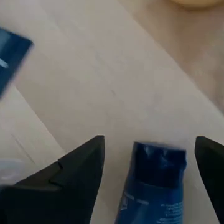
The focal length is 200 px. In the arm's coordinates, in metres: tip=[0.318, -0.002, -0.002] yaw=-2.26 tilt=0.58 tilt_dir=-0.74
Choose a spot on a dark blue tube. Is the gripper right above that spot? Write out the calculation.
Dark blue tube: pixel (152, 180)
Going straight down, the gripper lands at: (152, 144)
Gap right in the picture ≈ -0.002 m
Gap up in the picture ≈ -0.017 m
Picture right, in the arm's axes = (cos(yaw), sin(yaw)) = (cos(-2.26), sin(-2.26)) = (-0.636, -0.772)
Picture up, in the arm's axes = (-sin(yaw), cos(yaw)) = (0.772, -0.636)
Move = gap right × picture right + gap up × picture up = -0.002 × (-0.636, -0.772) + (-0.017) × (0.772, -0.636) = (-0.012, 0.012) m
Target = tip + move = (0.318, -0.002) + (-0.012, 0.012) = (0.306, 0.010) m
Length of the move = √((-0.012)² + 0.012²) = 0.017 m
Lined up (within 0.02 m)? 0.017 < 0.02, so yes
